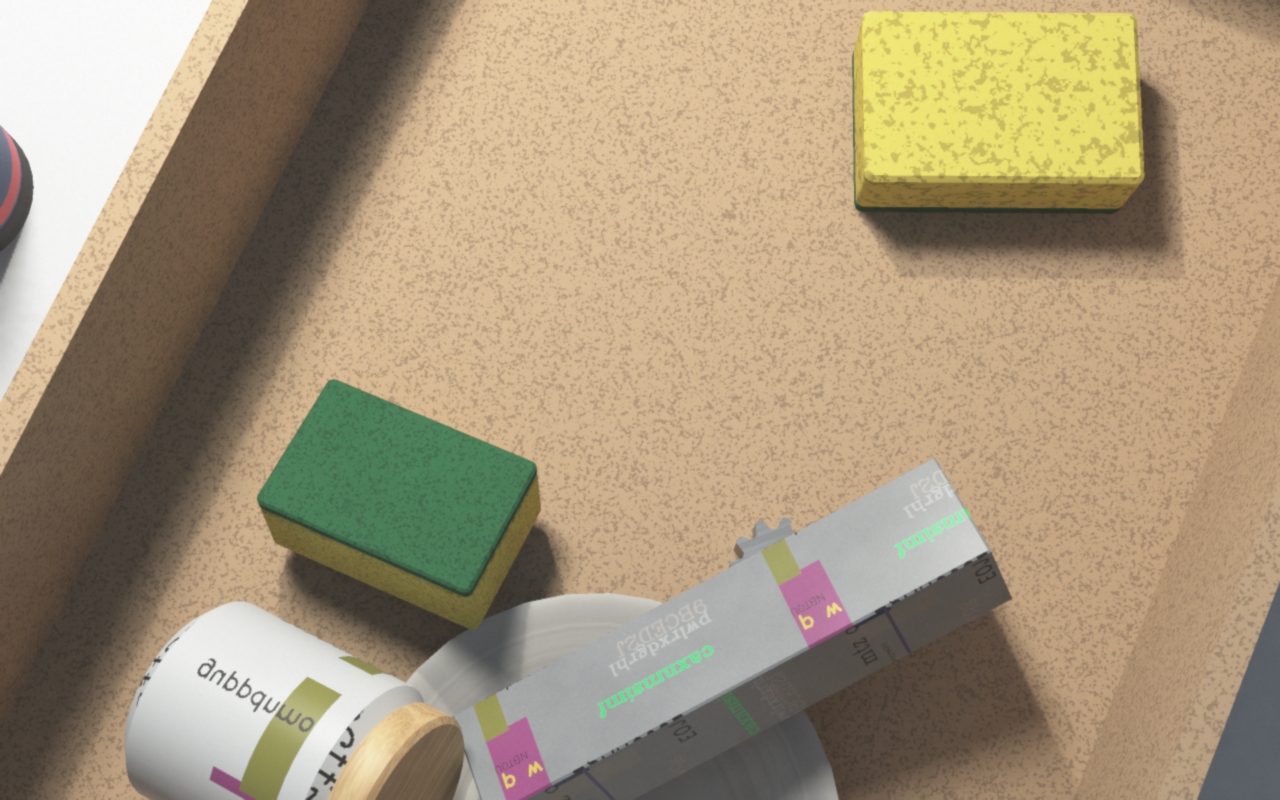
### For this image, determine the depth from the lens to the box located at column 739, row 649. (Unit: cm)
64.2

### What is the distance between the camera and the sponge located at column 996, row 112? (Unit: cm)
71.0

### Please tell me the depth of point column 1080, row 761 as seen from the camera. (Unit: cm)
70.1

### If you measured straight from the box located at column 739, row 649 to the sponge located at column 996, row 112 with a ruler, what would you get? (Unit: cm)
22.9

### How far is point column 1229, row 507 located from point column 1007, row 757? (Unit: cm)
12.7

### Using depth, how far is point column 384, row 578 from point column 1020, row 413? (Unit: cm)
25.2

